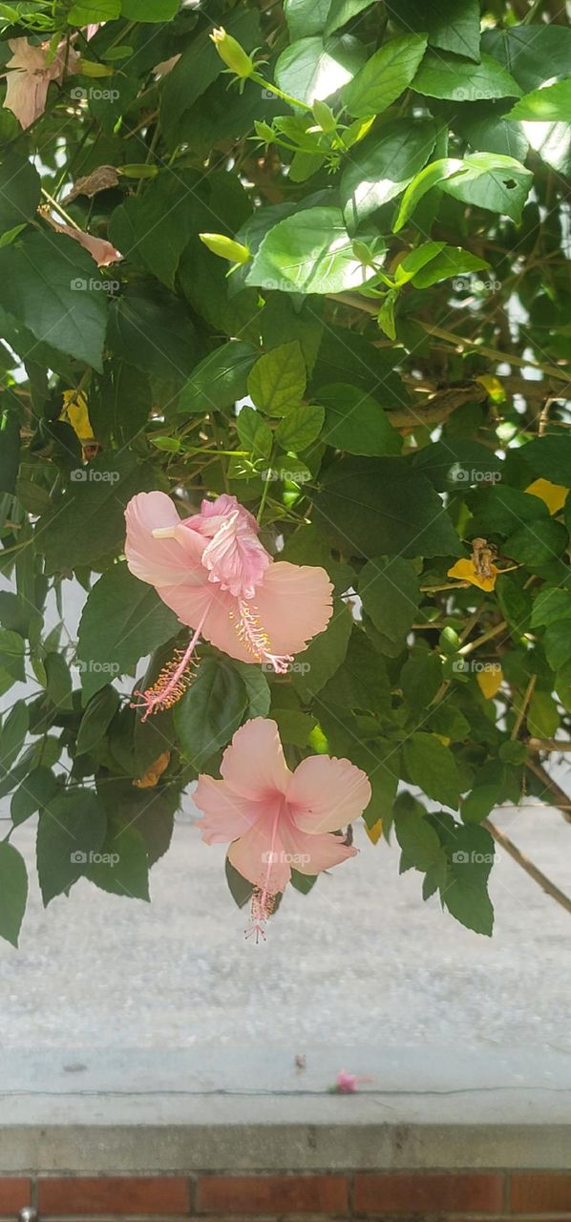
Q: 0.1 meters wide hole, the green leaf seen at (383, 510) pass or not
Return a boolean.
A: true
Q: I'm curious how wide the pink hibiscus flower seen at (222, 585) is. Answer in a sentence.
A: The breadth of the pink hibiscus flower seen at (222, 585) is about 0.118 meters.
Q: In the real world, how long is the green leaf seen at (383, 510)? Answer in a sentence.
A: Taking its longest dimension, the green leaf seen at (383, 510) measures about 0.085 meters.
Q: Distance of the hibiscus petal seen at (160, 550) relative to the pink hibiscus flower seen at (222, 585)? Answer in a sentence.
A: Measured in 3D, the distance from the pink hibiscus flower seen at (222, 585) to the hibiscus petal seen at (160, 550) is 0.038 meters.
